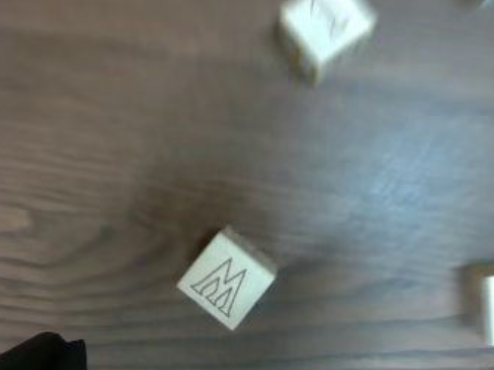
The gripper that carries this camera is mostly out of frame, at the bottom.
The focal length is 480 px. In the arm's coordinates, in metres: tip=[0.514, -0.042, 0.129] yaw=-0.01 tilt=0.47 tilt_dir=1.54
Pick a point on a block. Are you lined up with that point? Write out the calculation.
Block: pixel (227, 279)
Spot straight below the gripper: (285, 267)
Offset right in the image ≈ -0.024 m
Offset up in the image ≈ 0.000 m
Image right, in the arm's axes = (cos(yaw), sin(yaw)) = (cos(-0.01), sin(-0.01)) = (1.000, -0.010)
Image up, in the arm's axes = (-sin(yaw), cos(yaw)) = (0.010, 1.000)
Move = offset right × image right + offset up × image up = -0.024 × (1.000, -0.010) + 0.000 × (0.010, 1.000) = (-0.024, 0.000) m
Target = tip + move = (0.514, -0.042) + (-0.024, 0.000) = (0.490, -0.042) m
Length of the move = √((-0.024)² + 0.000²) = 0.024 m
Lined up (within 0.02 m)? 0.024 ≥ 0.02, so no
